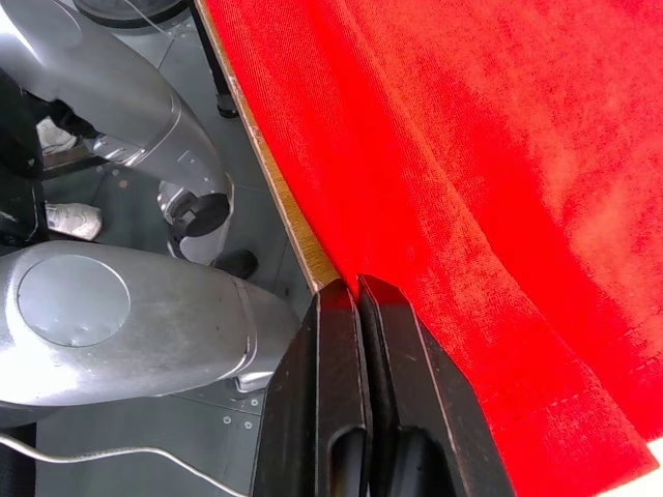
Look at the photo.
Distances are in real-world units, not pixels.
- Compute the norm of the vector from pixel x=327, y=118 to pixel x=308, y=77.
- 1.4 centimetres
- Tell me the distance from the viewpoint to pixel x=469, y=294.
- 10.5 centimetres
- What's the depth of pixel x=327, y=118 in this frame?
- 11.6 centimetres
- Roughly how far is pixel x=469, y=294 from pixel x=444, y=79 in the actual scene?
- 6.7 centimetres
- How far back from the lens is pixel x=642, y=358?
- 10.3 centimetres
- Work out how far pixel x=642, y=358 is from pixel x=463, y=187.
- 6.3 centimetres
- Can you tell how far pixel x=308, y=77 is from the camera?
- 11.8 centimetres
